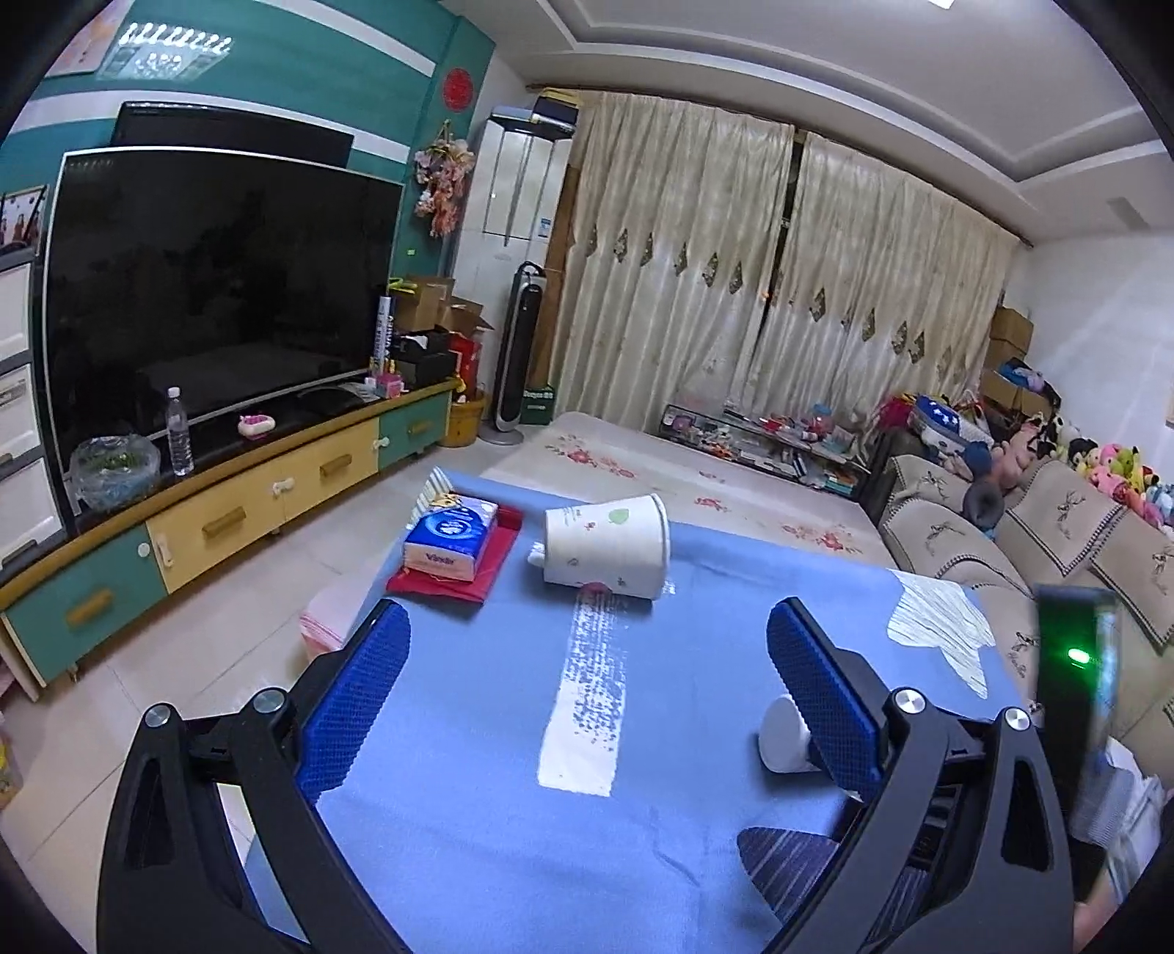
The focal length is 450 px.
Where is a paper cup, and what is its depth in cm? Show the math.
Location: (613, 544)
Opposite edges: (546, 536), (669, 548)
Span in the image = sqrt((669 - 546)**2 + (548 - 536)**2) = 124 px
Real span ~ 8.6 cm
Distance = focal length * real span / span in the image = 450 * 8.6 / 124 = 31.2 cm
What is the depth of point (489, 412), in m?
2.426
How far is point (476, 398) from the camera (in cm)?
227.6
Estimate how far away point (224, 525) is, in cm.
97.4
